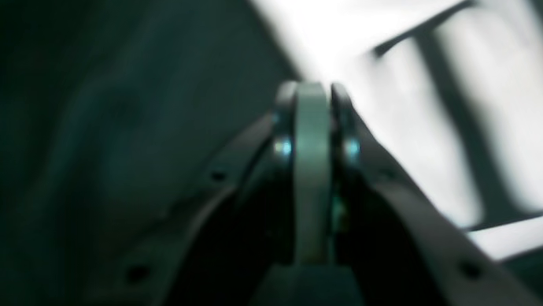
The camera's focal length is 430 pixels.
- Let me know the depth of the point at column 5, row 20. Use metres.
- ~0.246 m
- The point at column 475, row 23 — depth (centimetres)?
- ~13.4 cm
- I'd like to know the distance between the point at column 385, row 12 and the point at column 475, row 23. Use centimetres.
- ~3.1 cm
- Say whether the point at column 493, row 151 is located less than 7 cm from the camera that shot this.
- no
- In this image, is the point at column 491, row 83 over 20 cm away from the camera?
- no
